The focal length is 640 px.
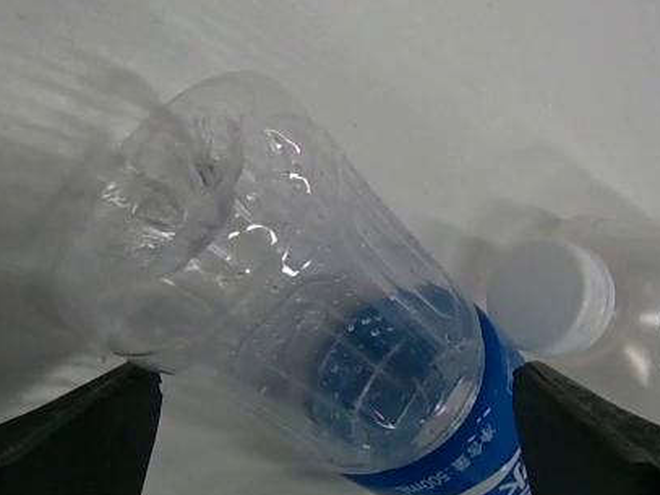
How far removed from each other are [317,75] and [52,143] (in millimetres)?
77

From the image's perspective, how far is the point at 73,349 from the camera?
158 mm

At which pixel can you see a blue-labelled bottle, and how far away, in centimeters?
[325,348], 19.3 centimeters

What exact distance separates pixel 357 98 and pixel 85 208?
0.291 feet

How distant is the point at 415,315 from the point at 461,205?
7.0 centimetres

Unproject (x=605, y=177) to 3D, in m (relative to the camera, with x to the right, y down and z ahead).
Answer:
(0.132, -0.033, 0.300)

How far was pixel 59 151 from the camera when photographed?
0.149m

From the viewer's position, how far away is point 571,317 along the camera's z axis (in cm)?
20.1

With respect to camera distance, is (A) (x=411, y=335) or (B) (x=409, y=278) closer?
(A) (x=411, y=335)

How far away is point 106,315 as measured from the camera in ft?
0.530

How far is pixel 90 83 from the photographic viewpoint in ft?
0.497

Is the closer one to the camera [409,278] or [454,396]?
[454,396]

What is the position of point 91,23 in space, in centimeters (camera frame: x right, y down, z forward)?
(-5.3, -5.0, 15.0)

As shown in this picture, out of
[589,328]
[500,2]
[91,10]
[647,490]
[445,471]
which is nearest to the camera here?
[647,490]

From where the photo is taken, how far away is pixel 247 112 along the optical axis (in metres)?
0.178

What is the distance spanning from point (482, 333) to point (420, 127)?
77 millimetres

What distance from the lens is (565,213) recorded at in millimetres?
285

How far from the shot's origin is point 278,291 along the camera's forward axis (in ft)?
0.634
